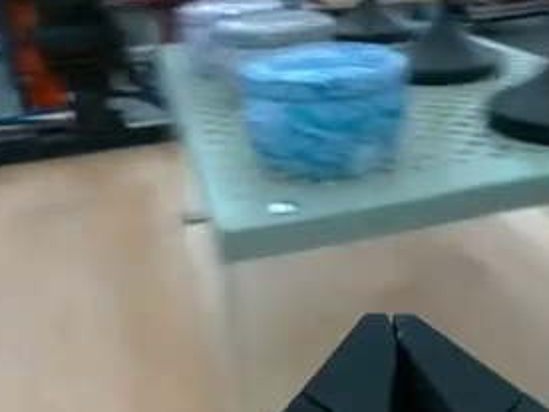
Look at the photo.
Q1. distance camera the spot at pixel column 130, row 379
(Unit: centimeters)
A1. That's 35.6 cm.

Q2. Work out how far the spot at pixel column 241, row 227 is from the spot at pixel column 432, row 56. (Unit: centimeters)
A2. It comes to 18.9 cm.

Q3. camera-to-spot at pixel column 247, row 401 minus camera-to-spot at pixel column 422, row 379, in centimeters?
A3. Close to 25.0 cm.

Q4. Give me the depth of the spot at pixel column 297, row 317. (Unit: centimeters)
A4. The spot at pixel column 297, row 317 sits about 39.4 cm away.

Q5. Tell me the distance from the viewpoint to the spot at pixel column 241, row 227. (Unit: centimeters)
A5. Approximately 20.1 cm.

Q6. closer one? the spot at pixel column 116, row 202 / the spot at pixel column 432, row 56
A6. The spot at pixel column 432, row 56, I think.

Q7. Can you measure the spot at pixel column 116, row 202 to the spot at pixel column 247, row 401, in centimeters?
A7. It comes to 30.2 cm.

